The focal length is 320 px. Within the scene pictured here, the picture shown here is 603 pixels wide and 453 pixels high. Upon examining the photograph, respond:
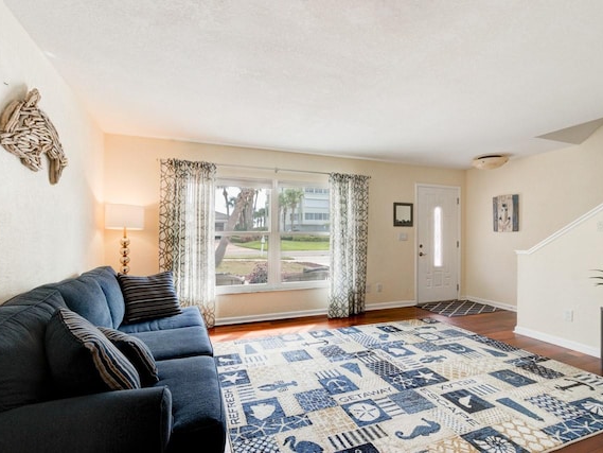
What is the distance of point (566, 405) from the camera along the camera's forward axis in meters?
2.24

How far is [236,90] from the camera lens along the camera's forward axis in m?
2.74

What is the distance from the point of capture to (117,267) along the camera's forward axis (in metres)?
3.94

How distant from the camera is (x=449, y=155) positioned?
16.0 ft

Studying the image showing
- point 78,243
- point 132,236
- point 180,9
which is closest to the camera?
point 180,9

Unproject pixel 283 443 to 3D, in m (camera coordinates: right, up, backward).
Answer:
(-0.10, -1.27, -1.88)

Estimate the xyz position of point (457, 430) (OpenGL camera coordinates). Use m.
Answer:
(0.97, -1.27, -1.98)

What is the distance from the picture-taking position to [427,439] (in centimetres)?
190

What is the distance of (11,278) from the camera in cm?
181

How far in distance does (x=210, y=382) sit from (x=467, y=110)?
3.20m

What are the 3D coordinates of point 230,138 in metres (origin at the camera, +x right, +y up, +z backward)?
(-0.90, 1.12, -4.09)

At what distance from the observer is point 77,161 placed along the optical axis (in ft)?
9.65

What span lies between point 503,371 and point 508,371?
39mm

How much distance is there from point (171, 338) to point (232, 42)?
2.05 metres

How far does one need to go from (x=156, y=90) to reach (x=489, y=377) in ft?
12.2

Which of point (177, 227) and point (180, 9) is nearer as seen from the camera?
point (180, 9)

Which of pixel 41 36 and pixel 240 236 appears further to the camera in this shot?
pixel 240 236

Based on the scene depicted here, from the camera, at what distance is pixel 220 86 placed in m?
2.66

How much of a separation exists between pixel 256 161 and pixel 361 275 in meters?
2.31

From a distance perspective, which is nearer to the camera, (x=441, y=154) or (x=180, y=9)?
(x=180, y=9)

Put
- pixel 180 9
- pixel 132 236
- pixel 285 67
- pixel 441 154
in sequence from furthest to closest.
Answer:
1. pixel 441 154
2. pixel 132 236
3. pixel 285 67
4. pixel 180 9

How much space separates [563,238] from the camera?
3.53 m

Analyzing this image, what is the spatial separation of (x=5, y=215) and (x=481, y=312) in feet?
18.4
